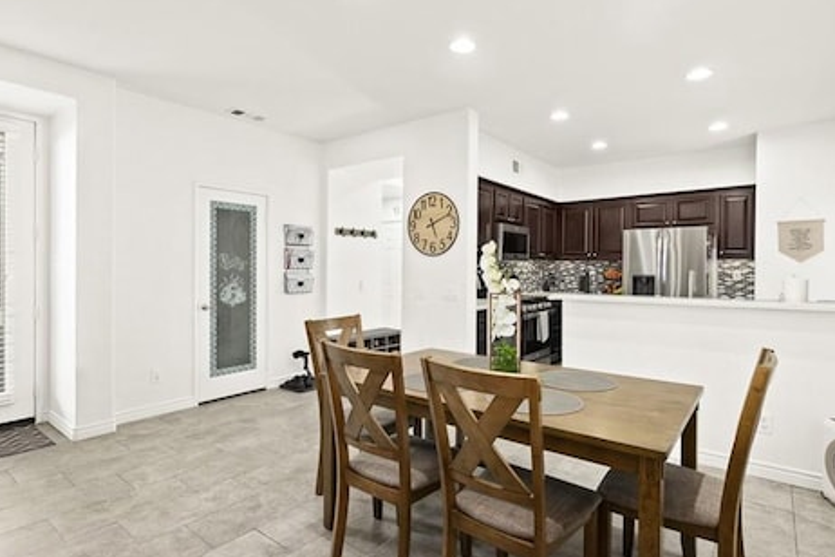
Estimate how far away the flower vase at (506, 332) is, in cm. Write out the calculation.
Endpoints: (504, 291), (504, 371)
Real size ≈ 37.8 cm
Size in pixels = 371 - 291 = 80 px
Focal length ≈ 480 px
Depth = focal length · real size / size in pixels = 480 · 37.8 / 80 = 226.8 cm
